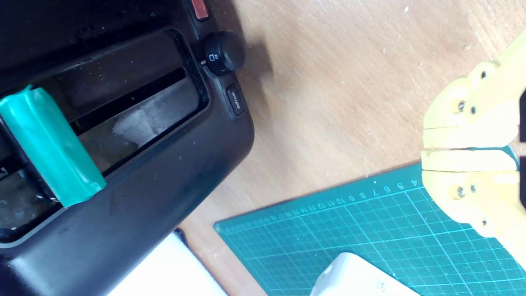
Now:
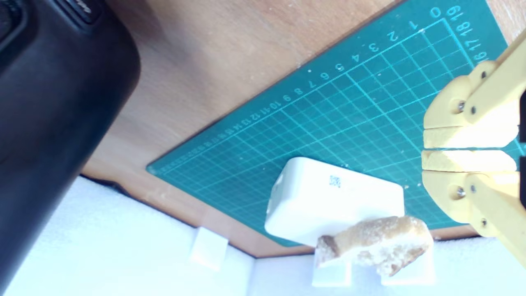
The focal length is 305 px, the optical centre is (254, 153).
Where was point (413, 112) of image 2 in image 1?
[458, 239]
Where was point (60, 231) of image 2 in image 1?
hidden
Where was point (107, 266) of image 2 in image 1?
out of view
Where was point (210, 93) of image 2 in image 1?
[290, 178]
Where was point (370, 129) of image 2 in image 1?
[420, 245]
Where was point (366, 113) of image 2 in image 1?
[418, 230]
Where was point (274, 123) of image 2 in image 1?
[336, 216]
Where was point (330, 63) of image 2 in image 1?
[393, 180]
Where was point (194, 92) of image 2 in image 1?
[278, 174]
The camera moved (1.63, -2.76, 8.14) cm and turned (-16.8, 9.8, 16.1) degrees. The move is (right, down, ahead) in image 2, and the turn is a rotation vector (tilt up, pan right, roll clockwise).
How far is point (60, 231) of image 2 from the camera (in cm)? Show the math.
Match in image 1: hidden, so can't triangulate
Depth ~ 50.6 cm
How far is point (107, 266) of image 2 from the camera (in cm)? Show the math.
Match in image 1: out of view, so can't triangulate
Depth ~ 53.6 cm
